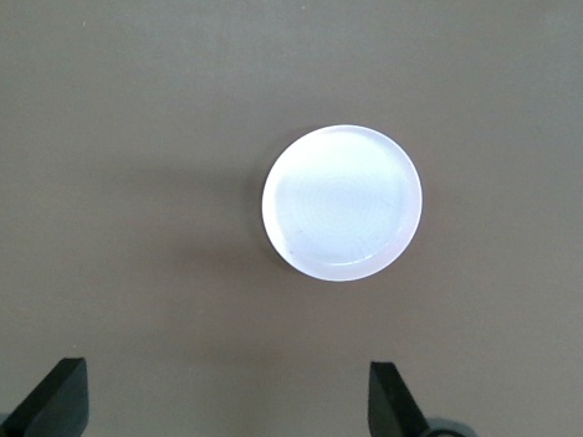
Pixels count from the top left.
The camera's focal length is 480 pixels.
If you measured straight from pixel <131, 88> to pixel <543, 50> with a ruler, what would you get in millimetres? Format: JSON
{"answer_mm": 468}

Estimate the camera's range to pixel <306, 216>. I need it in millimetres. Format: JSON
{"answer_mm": 574}

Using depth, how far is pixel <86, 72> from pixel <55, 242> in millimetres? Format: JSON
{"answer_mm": 204}

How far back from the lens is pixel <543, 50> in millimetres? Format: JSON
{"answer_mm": 550}

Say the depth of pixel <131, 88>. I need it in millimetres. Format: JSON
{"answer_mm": 523}

